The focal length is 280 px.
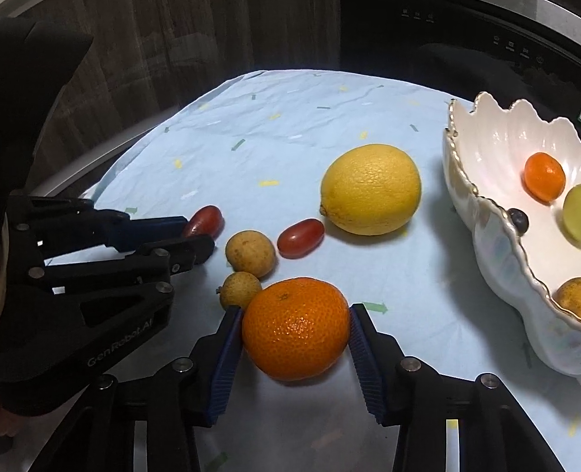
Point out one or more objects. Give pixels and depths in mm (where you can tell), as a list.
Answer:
- small mandarin (544, 177)
- large yellow citrus (371, 189): 140 mm
- blueberry (518, 221): 148 mm
- white scalloped bowl (499, 252): 92 mm

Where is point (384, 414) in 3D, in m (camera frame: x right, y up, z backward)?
(0.025, -0.048, -0.060)

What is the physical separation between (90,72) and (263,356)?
49.3 cm

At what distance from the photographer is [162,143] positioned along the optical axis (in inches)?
10.00

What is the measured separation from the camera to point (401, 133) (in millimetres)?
247

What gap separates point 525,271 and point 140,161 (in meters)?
0.298

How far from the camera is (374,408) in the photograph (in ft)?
0.228

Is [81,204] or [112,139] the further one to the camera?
[112,139]

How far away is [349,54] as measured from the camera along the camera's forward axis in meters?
0.549

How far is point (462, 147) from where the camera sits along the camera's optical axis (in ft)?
0.505

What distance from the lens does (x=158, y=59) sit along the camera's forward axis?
0.378 meters

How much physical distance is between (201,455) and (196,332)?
0.214ft

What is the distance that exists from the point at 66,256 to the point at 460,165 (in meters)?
0.276

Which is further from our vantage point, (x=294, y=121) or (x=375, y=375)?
(x=294, y=121)

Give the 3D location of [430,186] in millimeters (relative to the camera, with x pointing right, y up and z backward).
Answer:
(109, 39, -197)

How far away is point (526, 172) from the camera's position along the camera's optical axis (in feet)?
0.575

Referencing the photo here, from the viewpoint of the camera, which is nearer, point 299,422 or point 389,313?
point 299,422

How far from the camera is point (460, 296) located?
13.7cm
